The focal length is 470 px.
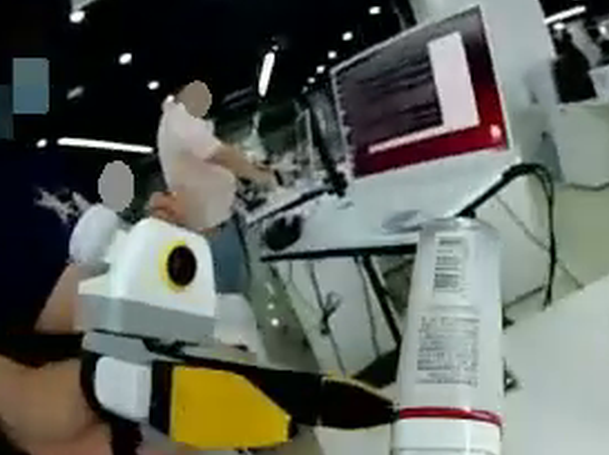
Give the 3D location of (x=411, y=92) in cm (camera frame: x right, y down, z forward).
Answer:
(16.2, -22.0, 72.8)

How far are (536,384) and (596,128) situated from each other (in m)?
3.553

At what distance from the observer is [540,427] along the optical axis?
0.357m

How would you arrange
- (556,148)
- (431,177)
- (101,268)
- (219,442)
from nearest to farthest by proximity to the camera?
1. (219,442)
2. (101,268)
3. (431,177)
4. (556,148)

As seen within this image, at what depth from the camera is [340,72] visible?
857 mm

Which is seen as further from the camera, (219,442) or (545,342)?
(545,342)

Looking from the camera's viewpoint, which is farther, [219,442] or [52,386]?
[52,386]

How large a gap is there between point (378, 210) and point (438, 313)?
52.0cm

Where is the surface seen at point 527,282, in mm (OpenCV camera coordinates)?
(1083, 257, 2111)

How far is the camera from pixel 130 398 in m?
0.178

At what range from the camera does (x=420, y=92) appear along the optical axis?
71.2 centimetres

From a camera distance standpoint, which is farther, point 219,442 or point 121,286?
point 121,286

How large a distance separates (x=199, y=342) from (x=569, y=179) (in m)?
4.022

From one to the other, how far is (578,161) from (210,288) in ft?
12.805

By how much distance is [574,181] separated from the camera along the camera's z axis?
3.507 m

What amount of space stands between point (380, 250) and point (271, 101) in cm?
480.7

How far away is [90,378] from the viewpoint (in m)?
0.200

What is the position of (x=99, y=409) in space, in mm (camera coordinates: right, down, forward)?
(-111, 85, 214)

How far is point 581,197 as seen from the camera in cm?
325.5

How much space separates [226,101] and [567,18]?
12.989ft

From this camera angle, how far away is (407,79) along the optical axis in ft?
2.392

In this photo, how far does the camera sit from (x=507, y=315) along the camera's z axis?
2.032 meters

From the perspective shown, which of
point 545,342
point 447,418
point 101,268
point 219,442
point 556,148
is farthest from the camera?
point 556,148
